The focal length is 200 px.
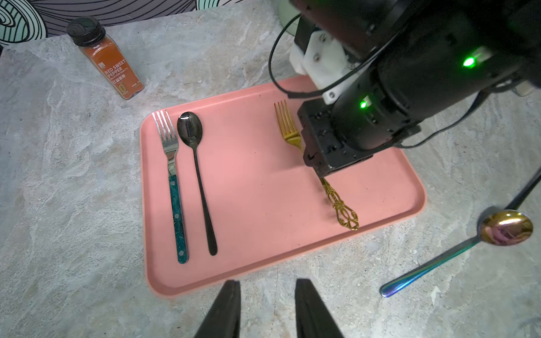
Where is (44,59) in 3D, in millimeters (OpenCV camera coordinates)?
(-454, -206, 403)

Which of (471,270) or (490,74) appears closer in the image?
(490,74)

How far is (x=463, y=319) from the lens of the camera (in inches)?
9.19

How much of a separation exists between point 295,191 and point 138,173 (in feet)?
0.781

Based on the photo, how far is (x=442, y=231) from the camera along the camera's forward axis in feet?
0.897

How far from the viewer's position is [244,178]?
29.7 cm

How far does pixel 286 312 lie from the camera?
0.232m

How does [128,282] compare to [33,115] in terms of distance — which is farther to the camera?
[33,115]

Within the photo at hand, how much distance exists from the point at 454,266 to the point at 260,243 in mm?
250

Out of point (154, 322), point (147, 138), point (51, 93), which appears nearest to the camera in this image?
point (154, 322)

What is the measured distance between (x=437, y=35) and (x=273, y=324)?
0.275 meters

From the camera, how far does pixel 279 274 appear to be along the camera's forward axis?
24.9 cm

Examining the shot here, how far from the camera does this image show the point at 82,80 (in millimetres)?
378

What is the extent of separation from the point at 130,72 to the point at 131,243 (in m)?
0.259

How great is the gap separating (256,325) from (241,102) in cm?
30.8

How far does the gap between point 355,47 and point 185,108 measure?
295mm

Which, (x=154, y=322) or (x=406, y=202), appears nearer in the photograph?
(x=154, y=322)

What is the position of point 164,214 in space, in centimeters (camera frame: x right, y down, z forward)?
(-14.7, 5.9, 27.5)

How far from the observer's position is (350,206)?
0.283 meters

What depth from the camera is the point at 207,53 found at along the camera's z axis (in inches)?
16.14

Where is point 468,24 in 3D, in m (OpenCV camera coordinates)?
(0.097, -0.066, 0.100)

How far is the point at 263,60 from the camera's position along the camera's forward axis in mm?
401

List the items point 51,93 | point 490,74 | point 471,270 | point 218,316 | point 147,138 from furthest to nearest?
point 51,93
point 147,138
point 471,270
point 490,74
point 218,316
